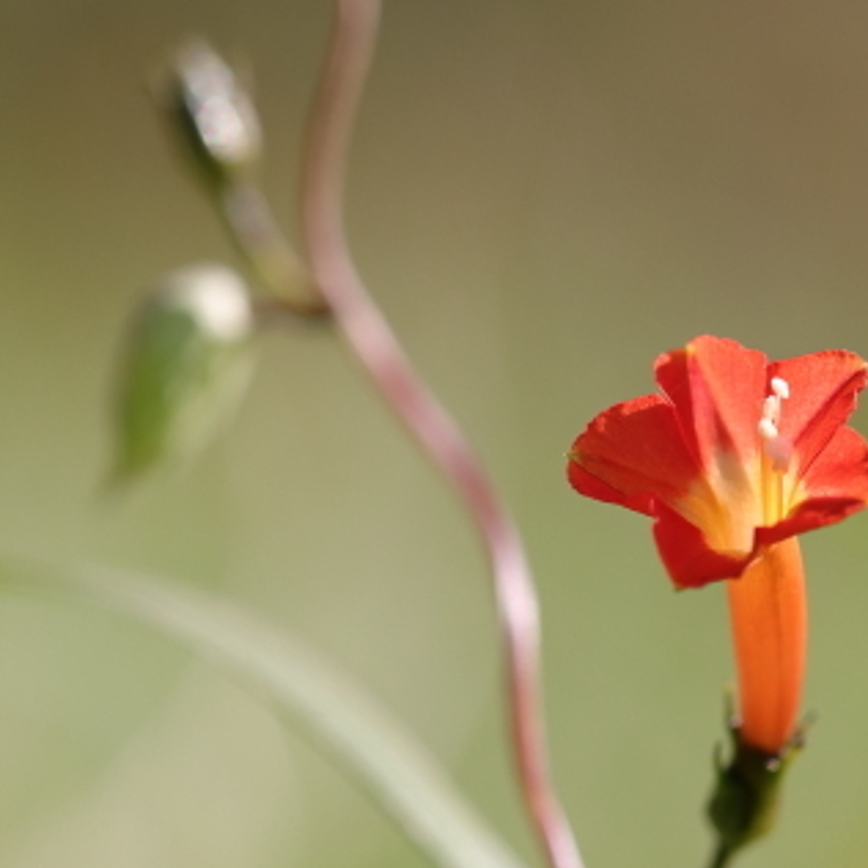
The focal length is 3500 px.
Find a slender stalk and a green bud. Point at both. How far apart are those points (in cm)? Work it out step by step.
Slender stalk: at (352, 287), depth: about 24.2 cm
Green bud: at (182, 369), depth: about 23.4 cm
Difference in the image plane: about 1.3 cm
Depth difference = 24.2 - 23.4 = 0.8 cm
Total distance = sqrt(difference in the image plane^2 + depth difference^2) = sqrt(1.3^2 + 0.8^2) = 1.5 cm
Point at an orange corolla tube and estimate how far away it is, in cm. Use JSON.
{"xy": [740, 498], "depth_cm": 19.9}
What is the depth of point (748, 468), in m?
0.200
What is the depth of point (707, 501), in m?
0.199
